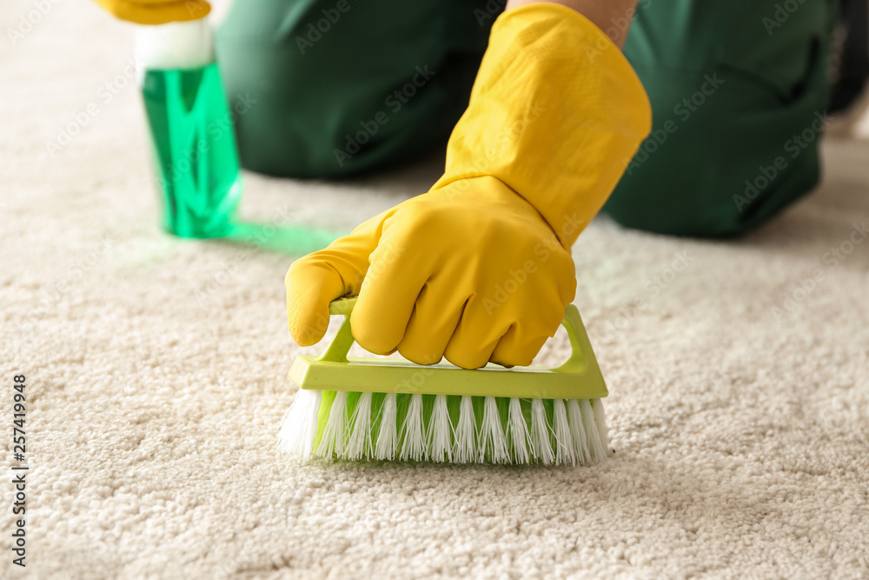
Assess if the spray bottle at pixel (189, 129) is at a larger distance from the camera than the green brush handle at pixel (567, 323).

yes

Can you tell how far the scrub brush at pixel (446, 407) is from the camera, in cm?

56.4cm

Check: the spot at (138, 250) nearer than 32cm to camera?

no

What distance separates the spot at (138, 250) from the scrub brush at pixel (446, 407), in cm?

31.3cm

